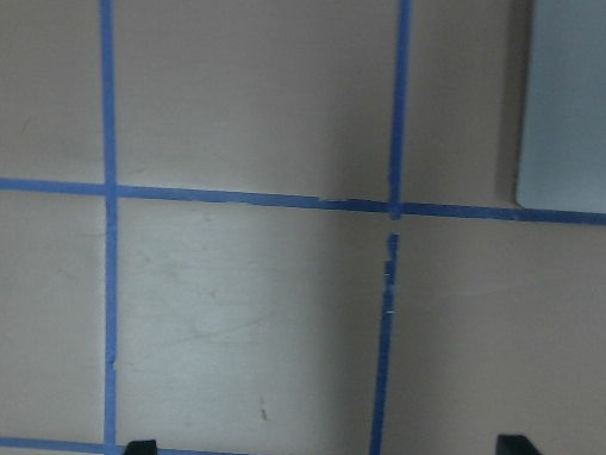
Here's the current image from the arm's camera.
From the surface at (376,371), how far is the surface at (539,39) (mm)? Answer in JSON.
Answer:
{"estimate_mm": 307}
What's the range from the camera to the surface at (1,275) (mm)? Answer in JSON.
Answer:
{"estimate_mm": 470}
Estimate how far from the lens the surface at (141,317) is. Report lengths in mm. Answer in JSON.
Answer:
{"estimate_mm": 480}
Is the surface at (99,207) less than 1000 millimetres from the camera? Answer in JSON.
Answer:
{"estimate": true}
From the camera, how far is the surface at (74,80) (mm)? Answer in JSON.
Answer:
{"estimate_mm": 452}
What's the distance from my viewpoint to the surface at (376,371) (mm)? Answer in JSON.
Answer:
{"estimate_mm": 494}
